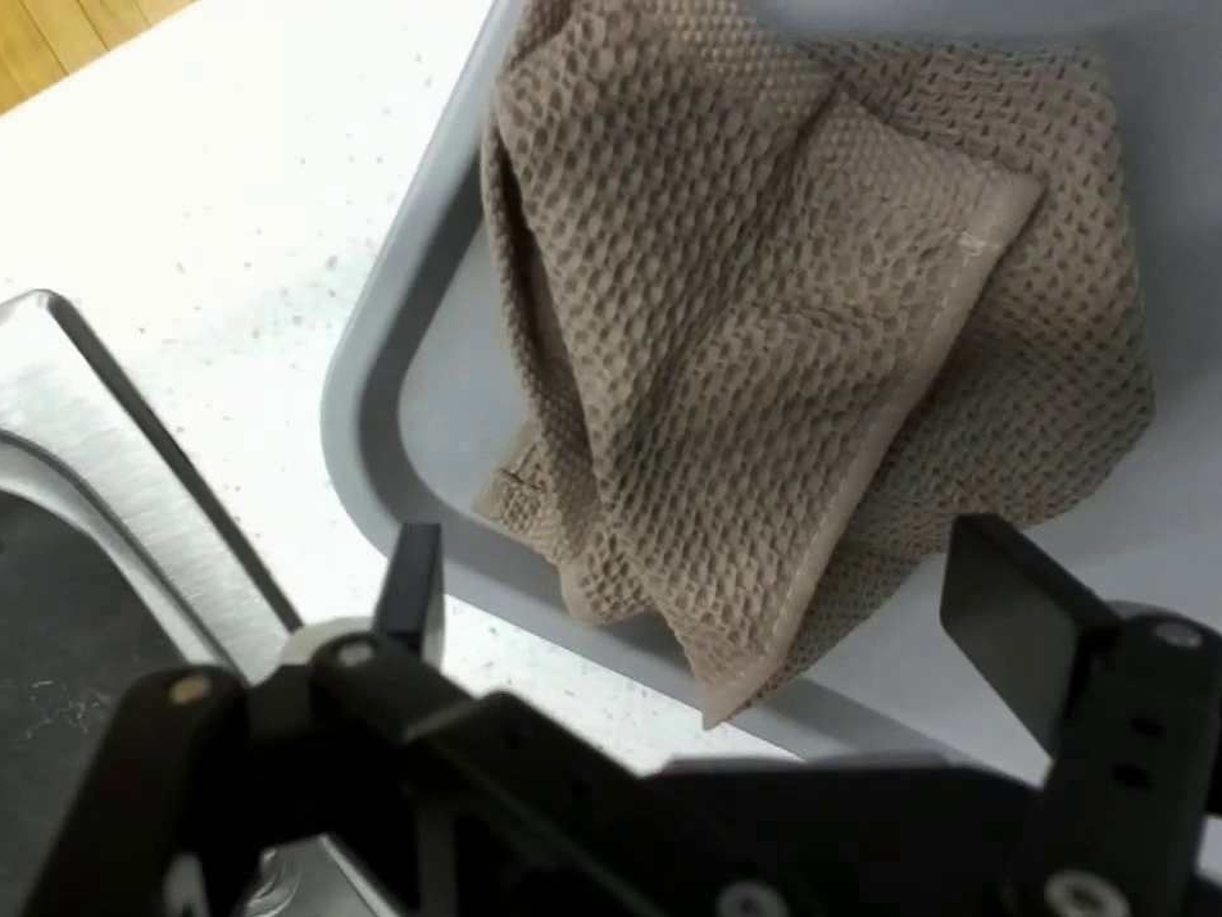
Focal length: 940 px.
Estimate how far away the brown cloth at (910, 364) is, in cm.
20.7
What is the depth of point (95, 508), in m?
0.31
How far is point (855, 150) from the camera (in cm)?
21.5
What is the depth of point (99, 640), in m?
0.34
